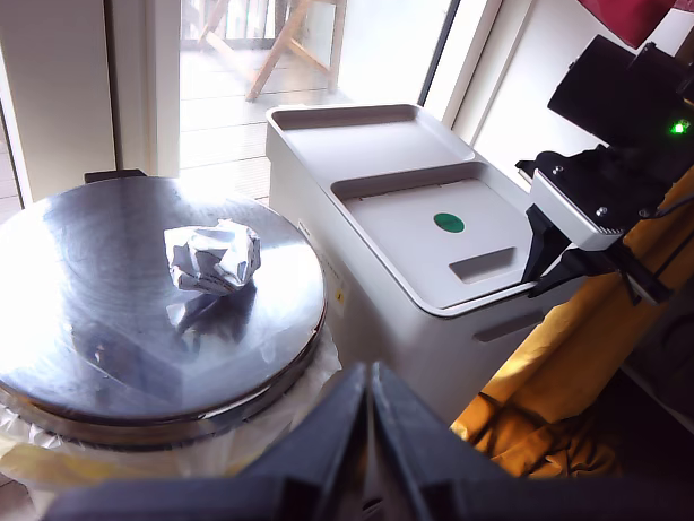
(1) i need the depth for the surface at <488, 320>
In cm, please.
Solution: 49.1 cm
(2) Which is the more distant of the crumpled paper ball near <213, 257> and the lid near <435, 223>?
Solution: the lid
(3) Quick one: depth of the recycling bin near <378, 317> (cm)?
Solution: 50.2 cm
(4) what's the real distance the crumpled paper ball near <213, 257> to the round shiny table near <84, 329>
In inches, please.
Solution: 4.1 in
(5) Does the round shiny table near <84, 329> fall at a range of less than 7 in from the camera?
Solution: nope
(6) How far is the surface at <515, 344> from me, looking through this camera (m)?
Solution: 0.565 m
